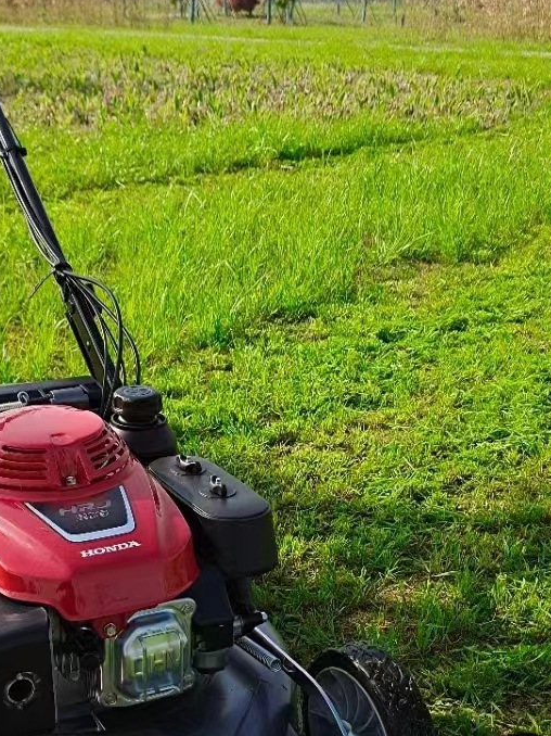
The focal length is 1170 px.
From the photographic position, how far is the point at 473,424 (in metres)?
4.60

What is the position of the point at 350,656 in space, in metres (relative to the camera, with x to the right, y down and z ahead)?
(0.16, 0.59, 2.36)

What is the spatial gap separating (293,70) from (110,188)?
29.1 ft

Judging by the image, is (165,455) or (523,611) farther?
(523,611)

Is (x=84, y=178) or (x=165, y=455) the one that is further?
(x=84, y=178)

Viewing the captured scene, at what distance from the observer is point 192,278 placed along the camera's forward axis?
6151mm

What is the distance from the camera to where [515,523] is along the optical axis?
3808mm

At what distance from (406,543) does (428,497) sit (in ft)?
1.15

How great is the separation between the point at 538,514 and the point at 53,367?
220cm

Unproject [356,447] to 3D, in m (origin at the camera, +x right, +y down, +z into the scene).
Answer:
(0.30, 0.30, 4.37)

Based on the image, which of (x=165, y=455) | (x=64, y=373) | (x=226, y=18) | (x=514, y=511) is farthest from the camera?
(x=226, y=18)

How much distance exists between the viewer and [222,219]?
291 inches

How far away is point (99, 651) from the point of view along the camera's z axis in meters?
2.16

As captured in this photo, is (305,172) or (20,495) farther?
(305,172)

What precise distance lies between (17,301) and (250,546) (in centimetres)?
371

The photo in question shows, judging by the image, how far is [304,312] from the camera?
6055 mm

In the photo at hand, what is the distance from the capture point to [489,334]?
5729 mm

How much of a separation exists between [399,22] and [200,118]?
27192mm

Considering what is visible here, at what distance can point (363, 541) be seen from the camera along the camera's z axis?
12.0ft

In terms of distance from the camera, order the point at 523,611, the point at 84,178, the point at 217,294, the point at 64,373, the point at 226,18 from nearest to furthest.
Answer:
the point at 523,611
the point at 64,373
the point at 217,294
the point at 84,178
the point at 226,18

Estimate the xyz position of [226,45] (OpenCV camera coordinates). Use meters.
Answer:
(-0.99, -6.32, 23.81)

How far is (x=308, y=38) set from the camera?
91.1 ft

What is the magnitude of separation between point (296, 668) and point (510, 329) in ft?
12.2
